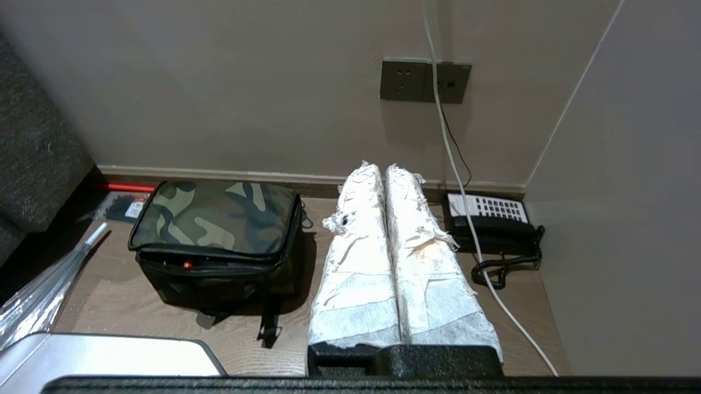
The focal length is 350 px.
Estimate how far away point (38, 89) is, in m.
0.785
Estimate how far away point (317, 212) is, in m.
0.980
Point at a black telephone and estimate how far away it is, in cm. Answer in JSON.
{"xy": [507, 236], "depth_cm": 86.6}
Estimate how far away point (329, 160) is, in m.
0.933
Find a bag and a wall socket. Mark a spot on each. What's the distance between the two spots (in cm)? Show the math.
Bag: pixel (215, 238), depth ≈ 70.6 cm
Wall socket: pixel (407, 75), depth ≈ 73.4 cm
Difference in the image plane ≈ 51.4 cm
Depth difference = 73.4 - 70.6 = 2.8 cm
Straight-line distance = √(difference in the image plane² + depth difference²) = √(51.4² + 2.8²) = 51.5 cm
